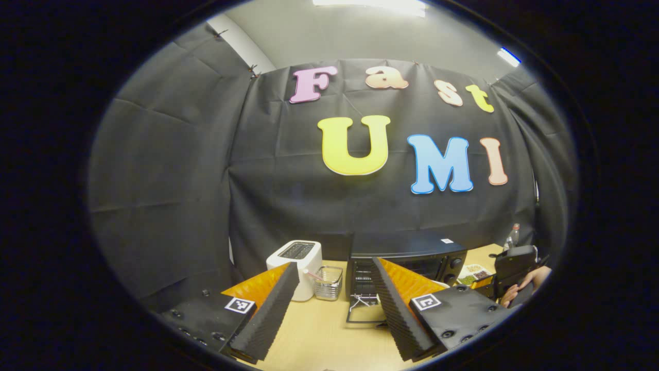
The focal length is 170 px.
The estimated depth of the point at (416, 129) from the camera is 714 millimeters.
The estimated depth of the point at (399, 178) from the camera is 701 millimeters.
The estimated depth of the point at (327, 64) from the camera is 937 millimeters.
